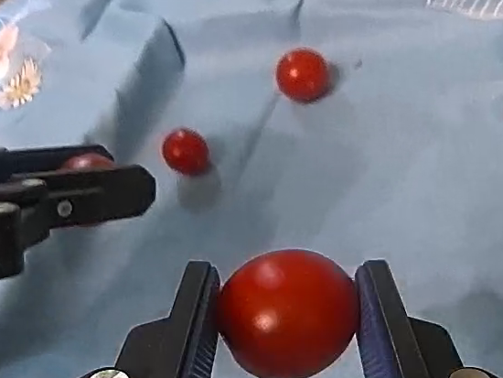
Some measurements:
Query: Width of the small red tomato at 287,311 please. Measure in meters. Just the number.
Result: 0.028
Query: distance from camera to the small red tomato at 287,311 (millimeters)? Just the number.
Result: 104
